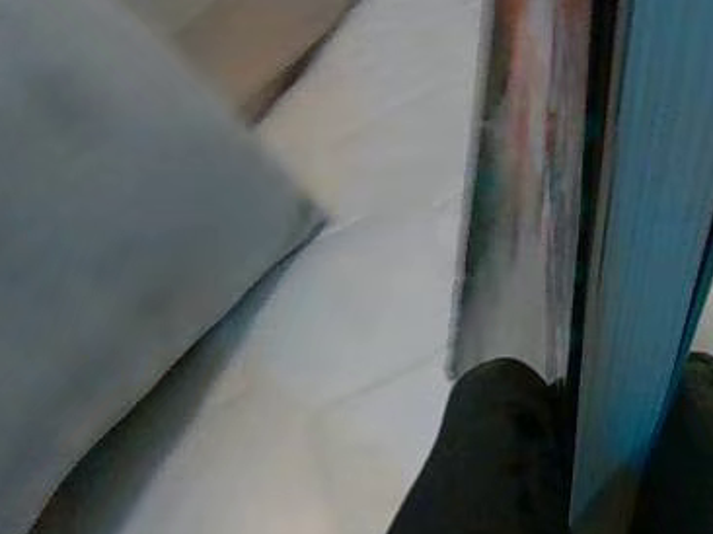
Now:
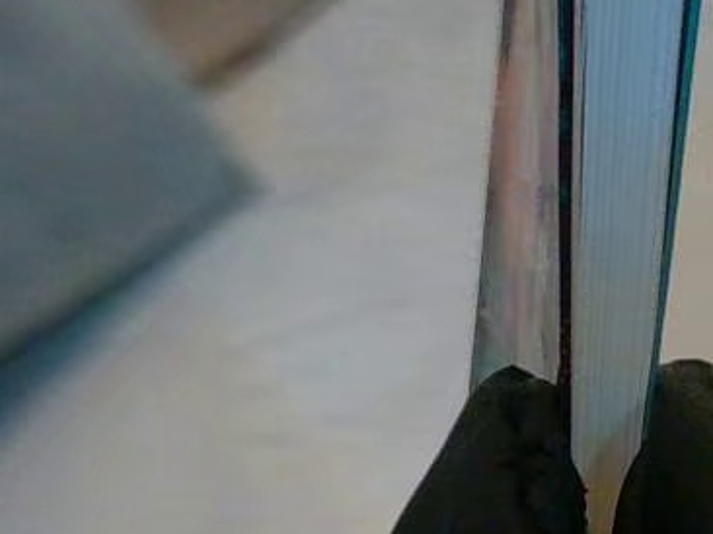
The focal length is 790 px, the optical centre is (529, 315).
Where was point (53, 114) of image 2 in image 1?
[118, 183]
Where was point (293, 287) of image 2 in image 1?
[379, 321]
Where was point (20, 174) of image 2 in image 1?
[97, 251]
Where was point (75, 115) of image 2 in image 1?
[139, 180]
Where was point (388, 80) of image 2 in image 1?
[436, 82]
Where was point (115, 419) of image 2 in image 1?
[229, 486]
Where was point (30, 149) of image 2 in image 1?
[102, 223]
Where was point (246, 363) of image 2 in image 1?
[347, 409]
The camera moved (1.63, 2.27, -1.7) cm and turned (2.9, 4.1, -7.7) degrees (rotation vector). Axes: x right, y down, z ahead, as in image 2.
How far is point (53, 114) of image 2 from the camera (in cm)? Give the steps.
In image 1: (118, 183)
Lens distortion: small
Without the rotation = (118, 183) rotated by (-2.9, -4.1, 7.7) degrees = (67, 160)
Disparity in y = 160 - 114 = 46 px
Pixels from centre = 160 - 315 = -155 px
Depth = (focal length * move down - pixels from centre * move ahead) / disparity = (790 * 2.27 - (-155) * (-1.7)) / 46 = (1793.3 - 263.5) / 46 = 1529.8 / 46 = 33.3 cm
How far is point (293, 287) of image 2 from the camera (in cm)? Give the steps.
In image 1: (379, 321)
Lens distortion: small
Without the rotation = (379, 321) rotated by (-2.9, -4.1, 7.7) degrees = (317, 337)
Disparity in y = 337 - 287 = 50 px
Pixels from centre = 337 - 315 = 22 px
Depth = (focal length * move down - pixels from centre * move ahead) / disparity = (790 * 2.27 - 22 * (-1.7)) / 50 = (1793.3 - (-37.4)) / 50 = 1830.7 / 50 = 36.6 cm
